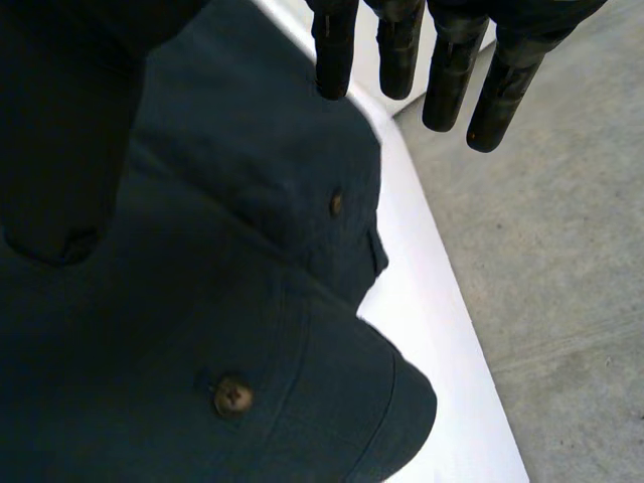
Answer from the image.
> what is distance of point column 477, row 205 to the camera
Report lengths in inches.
Along the camera's viewing axis, point column 477, row 205 is 27.5 in out.
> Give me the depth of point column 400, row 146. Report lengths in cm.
The camera sees point column 400, row 146 at a depth of 83.0 cm.
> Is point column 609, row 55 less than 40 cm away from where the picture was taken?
no
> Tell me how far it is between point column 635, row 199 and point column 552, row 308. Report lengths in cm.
Measured in 3D, the distance from point column 635, row 199 to point column 552, row 308 is 18.5 cm.
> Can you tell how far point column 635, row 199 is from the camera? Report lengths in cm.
The range from the camera to point column 635, row 199 is 54.1 cm.
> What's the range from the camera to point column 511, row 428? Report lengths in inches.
Seen from the camera, point column 511, row 428 lies at a depth of 21.8 in.
